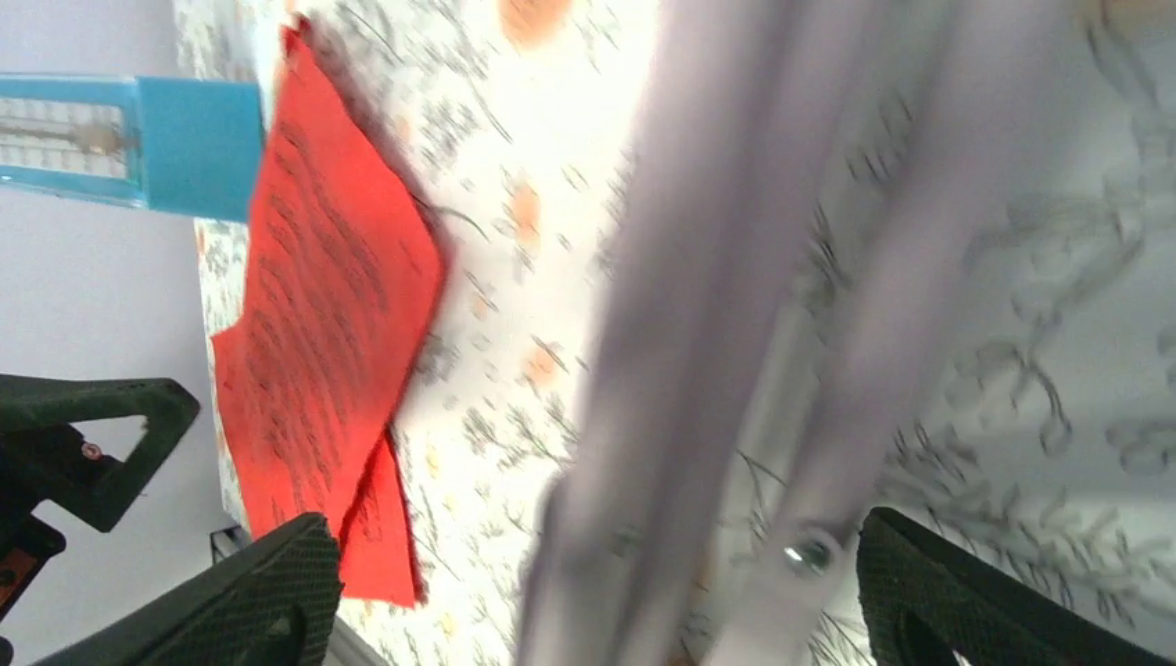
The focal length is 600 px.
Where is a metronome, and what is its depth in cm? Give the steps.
Pixel: (140, 142)
Endpoints: (122, 204), (135, 78)
Size in pixels = √((135 - 122)² + (204 - 78)²) = 127 px
Real size ≈ 7.7 cm
Distance from the camera = focal length × real size / size in pixels = 600 × 7.7 / 127 = 36.4 cm
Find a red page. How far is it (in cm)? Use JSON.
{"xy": [344, 274], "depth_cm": 28.4}
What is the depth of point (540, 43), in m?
0.169
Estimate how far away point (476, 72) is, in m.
0.195
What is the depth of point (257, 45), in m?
0.389
